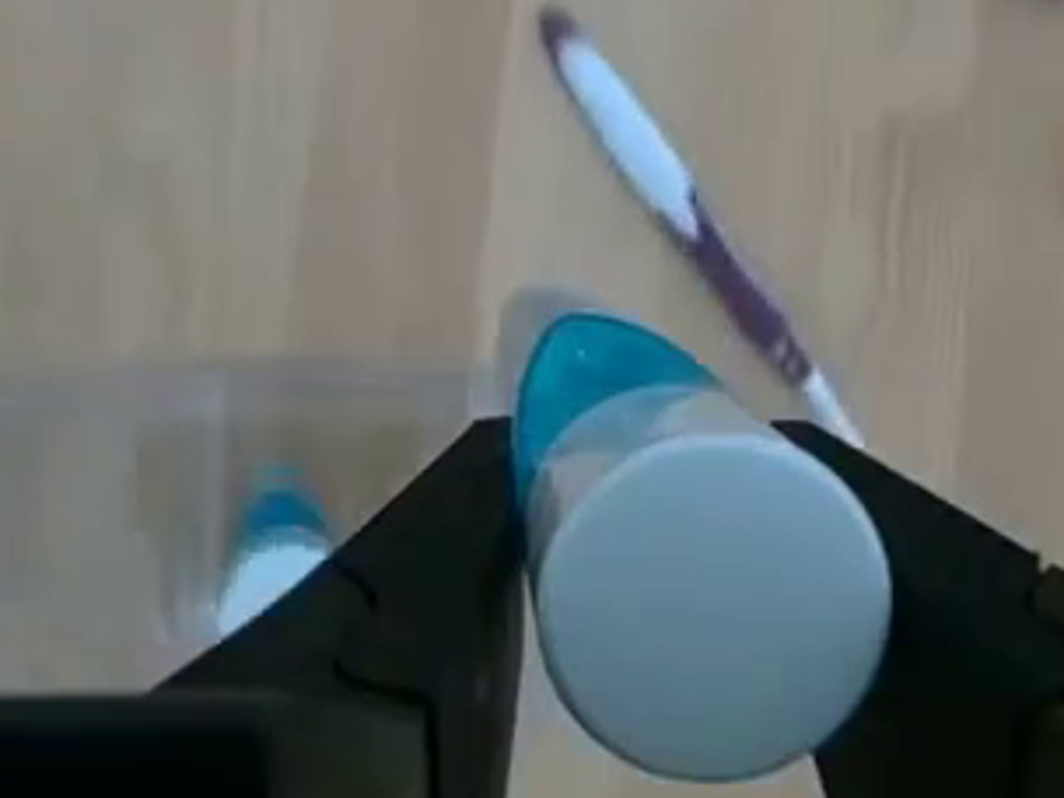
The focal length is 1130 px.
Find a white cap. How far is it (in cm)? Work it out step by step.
Position in the image: (701, 600)
Opposite edges: (592, 728), (839, 481)
Size in pixels = sqrt((839 - 592)**2 + (728 - 481)**2) = 349 px
Real size ~ 2.3 cm
Distance = focal length * real size / size in pixels = 1130 * 2.3 / 349 = 7.4 cm
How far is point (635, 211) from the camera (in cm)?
30.2
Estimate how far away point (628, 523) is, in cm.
7.4
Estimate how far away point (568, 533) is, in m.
0.073
